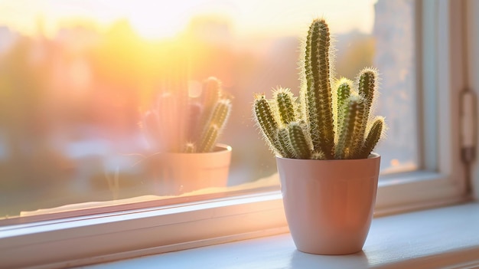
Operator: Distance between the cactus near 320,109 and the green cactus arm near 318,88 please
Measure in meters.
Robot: About 0.021 meters.
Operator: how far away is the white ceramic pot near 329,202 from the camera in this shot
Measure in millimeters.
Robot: 792 millimeters from the camera.
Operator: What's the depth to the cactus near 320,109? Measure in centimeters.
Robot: Maybe 79.5 centimeters.
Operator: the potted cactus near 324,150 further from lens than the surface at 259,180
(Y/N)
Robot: N
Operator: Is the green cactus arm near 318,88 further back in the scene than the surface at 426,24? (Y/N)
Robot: N
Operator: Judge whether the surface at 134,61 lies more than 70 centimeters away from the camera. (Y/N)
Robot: Y
